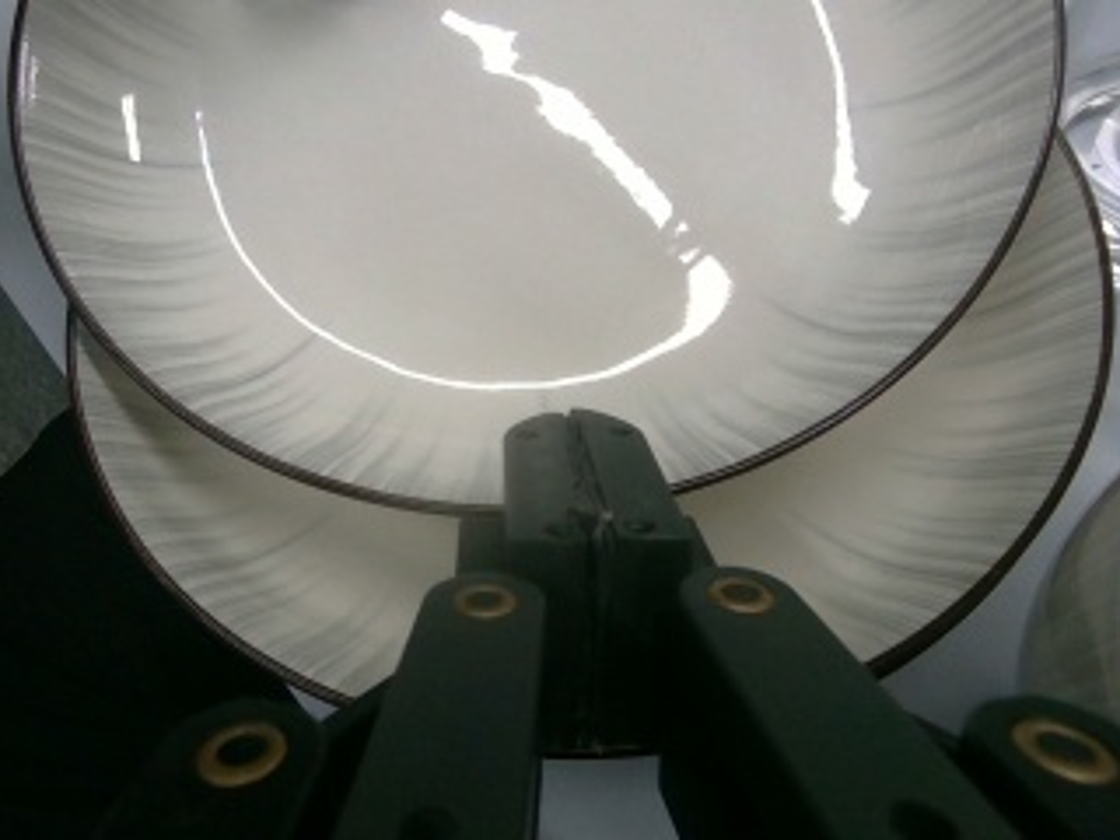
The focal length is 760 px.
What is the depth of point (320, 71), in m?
0.173
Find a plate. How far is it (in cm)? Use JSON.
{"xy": [421, 222], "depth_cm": 16.7}
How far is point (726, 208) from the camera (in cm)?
16.3
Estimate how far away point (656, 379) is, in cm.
15.0
